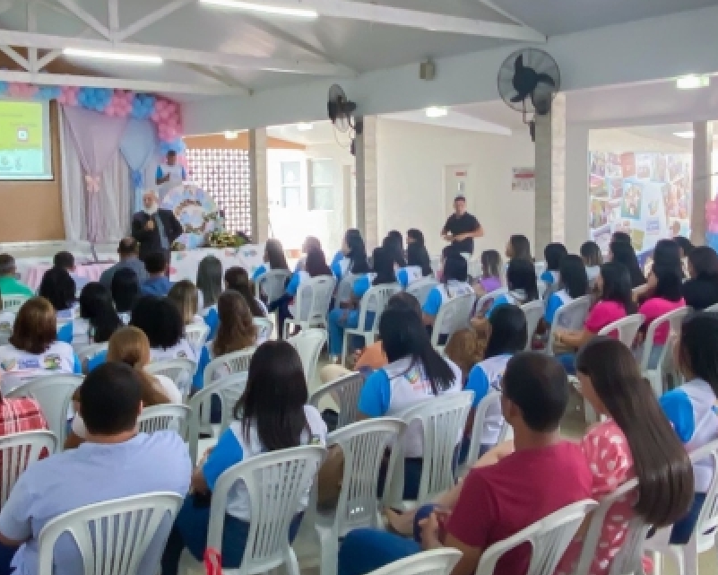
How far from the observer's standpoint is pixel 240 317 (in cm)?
416

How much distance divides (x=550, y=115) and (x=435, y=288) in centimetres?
298

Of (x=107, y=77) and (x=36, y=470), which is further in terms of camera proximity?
(x=107, y=77)

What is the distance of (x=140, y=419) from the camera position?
2.96 meters

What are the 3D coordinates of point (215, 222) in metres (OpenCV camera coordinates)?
(-2.08, -0.95, 12.93)

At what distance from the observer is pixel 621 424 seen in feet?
7.80

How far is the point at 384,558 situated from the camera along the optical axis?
7.54 feet

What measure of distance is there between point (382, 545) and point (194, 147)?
13499mm

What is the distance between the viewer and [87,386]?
2311mm

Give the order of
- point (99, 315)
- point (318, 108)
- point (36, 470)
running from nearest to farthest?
point (36, 470), point (99, 315), point (318, 108)

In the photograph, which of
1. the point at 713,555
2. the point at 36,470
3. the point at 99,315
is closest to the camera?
the point at 36,470

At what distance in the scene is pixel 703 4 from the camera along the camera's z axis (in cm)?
688

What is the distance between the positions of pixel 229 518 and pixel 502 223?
35.4 ft

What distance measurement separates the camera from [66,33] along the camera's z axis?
11704 mm

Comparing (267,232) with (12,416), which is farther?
(267,232)

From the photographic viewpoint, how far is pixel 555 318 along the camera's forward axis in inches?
211

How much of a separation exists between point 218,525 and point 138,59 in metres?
7.88

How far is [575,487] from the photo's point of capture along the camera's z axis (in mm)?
2156

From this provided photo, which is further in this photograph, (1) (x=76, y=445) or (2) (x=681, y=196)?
(2) (x=681, y=196)

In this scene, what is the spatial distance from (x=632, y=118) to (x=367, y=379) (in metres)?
8.00

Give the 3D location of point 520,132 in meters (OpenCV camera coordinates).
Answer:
(2.27, -2.18, 12.53)

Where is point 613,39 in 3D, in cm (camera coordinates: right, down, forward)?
(219, -214, 768)

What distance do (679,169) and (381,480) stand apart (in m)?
10.6
